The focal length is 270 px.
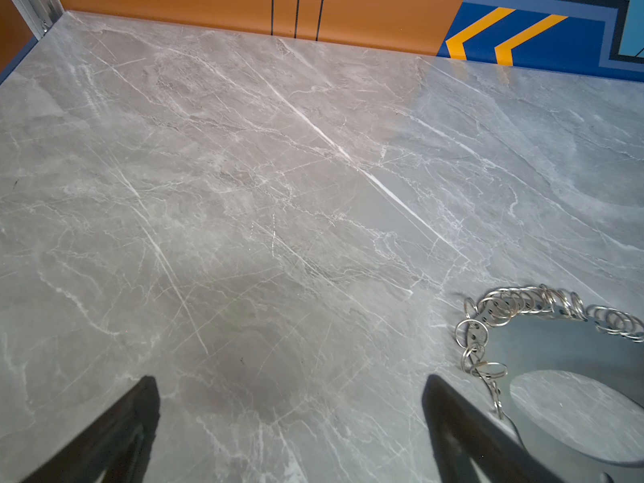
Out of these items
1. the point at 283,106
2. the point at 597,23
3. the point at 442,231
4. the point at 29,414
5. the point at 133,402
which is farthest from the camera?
the point at 597,23

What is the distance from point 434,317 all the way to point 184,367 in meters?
0.196

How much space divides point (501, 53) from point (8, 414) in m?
0.708

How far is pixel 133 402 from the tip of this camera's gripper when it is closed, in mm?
48

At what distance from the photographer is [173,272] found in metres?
0.208

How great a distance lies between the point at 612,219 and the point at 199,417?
43.8 centimetres

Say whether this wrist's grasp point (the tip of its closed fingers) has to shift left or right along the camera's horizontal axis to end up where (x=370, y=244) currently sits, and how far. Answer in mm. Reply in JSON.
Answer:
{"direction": "right", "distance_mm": 54}

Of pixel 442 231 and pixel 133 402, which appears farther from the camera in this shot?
pixel 442 231

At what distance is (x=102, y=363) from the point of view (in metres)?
0.171

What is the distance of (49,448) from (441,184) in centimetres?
37.5

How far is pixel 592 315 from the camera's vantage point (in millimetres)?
265

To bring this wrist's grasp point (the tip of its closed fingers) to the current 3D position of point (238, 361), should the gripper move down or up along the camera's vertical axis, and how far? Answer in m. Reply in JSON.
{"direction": "down", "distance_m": 0.031}

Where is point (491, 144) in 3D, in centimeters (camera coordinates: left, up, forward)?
(-20.3, 11.1, 35.4)

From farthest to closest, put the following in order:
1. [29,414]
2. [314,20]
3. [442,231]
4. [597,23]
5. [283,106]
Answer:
[597,23]
[314,20]
[283,106]
[442,231]
[29,414]

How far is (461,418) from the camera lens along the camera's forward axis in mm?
80

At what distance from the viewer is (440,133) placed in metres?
0.348

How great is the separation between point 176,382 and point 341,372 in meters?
0.115

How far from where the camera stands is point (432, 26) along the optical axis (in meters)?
0.437

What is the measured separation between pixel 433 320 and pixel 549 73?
465 mm

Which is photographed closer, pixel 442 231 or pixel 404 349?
pixel 404 349

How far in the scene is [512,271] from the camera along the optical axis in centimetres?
27.1

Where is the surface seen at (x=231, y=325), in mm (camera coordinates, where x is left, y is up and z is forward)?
(69, -59, 199)

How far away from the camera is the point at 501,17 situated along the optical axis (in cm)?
43.5

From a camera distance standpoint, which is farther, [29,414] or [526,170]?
[526,170]

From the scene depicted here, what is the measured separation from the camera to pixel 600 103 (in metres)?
0.442

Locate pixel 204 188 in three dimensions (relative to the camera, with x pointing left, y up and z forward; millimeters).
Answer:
(114, 47, 249)

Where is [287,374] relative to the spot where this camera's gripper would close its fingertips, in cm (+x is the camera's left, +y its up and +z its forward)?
(1.4, -3.9, 9.8)
